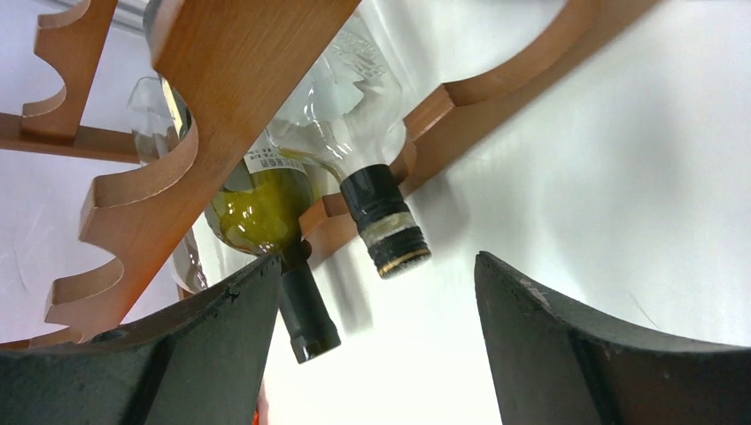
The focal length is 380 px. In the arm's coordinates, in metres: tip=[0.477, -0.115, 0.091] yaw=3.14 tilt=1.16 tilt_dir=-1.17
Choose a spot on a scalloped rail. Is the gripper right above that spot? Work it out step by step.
Scalloped rail: at (71, 30)
Spot straight below the gripper: (471, 259)
Offset right in the picture: about -0.230 m
Offset up in the picture: about 0.165 m
Picture right, in the arm's axes = (cos(yaw), sin(yaw)) = (cos(3.14), sin(3.14)) = (-1.000, 0.002)
Picture up, in the arm's axes = (-sin(yaw), cos(yaw)) = (-0.002, -1.000)
Move = offset right * picture right + offset up * picture up = -0.230 * (-1.000, 0.002) + 0.165 * (-0.002, -1.000) = (0.230, -0.165) m
Goal = tip + move = (0.477, -0.115) + (0.230, -0.165) = (0.707, -0.280) m
Distance to move = sqrt(0.230^2 + (-0.165)^2) = 0.283 m
Lined up (within 0.02 m)? 0.283 >= 0.02, so no
